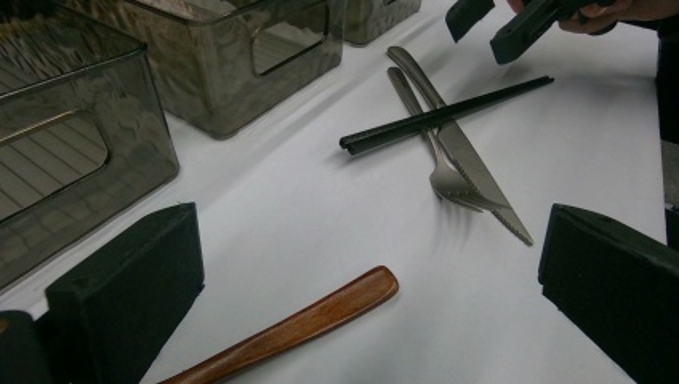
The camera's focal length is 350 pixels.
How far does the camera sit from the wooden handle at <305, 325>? Approx. 149 mm
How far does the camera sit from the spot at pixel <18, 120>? Approx. 127 mm
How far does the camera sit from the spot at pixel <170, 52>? Approx. 199 mm
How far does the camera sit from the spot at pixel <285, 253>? Approx. 177 mm
